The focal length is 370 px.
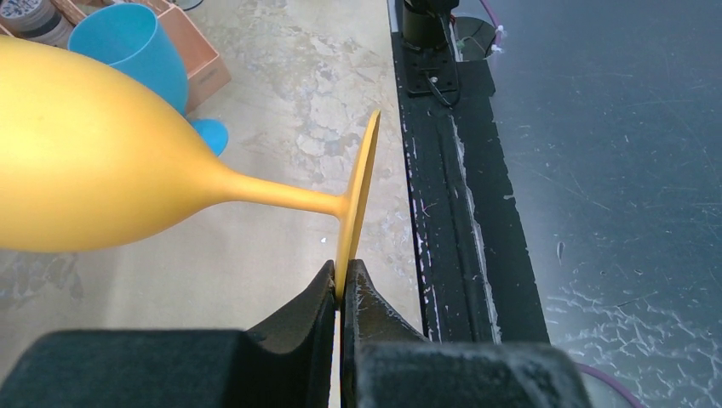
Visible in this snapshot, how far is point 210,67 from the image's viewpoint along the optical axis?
487 mm

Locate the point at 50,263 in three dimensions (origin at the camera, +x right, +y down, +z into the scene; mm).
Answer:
(-360, 63, 412)

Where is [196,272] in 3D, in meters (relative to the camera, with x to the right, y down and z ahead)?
(-0.185, 0.070, 0.395)

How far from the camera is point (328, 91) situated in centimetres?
50.0

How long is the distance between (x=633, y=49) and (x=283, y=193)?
22.06 inches

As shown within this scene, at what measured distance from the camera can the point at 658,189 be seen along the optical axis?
0.392 m

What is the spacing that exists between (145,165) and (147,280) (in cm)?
33.1

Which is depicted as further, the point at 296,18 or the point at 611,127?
the point at 296,18

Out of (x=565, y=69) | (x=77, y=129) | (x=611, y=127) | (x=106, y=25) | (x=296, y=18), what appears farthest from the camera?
(x=296, y=18)

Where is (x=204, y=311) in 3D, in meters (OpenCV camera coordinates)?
(-0.167, 0.107, 0.375)

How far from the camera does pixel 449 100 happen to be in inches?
18.23

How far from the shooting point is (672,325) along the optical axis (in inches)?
13.03

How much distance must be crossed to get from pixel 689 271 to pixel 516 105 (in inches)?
9.86

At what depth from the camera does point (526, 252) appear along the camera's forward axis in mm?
371

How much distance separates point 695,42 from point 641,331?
408 mm

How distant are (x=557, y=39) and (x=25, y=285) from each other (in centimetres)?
72.5

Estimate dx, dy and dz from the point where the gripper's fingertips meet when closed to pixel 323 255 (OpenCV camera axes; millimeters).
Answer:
(-39, 27, 246)

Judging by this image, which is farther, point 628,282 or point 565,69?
point 565,69

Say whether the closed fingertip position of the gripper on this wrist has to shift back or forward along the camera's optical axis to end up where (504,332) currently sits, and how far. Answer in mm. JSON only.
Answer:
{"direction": "forward", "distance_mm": 190}

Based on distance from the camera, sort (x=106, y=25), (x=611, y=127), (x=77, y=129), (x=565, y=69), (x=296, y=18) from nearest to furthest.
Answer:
(x=77, y=129) → (x=106, y=25) → (x=611, y=127) → (x=565, y=69) → (x=296, y=18)

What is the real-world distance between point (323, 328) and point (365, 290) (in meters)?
0.026

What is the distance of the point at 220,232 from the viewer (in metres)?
0.415

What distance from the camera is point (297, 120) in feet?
1.578

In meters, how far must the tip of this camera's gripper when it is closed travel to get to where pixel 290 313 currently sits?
0.057

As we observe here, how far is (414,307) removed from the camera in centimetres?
36.4

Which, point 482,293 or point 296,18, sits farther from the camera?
point 296,18

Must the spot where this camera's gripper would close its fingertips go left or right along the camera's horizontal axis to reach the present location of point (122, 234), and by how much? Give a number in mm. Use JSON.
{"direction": "left", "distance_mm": 80}
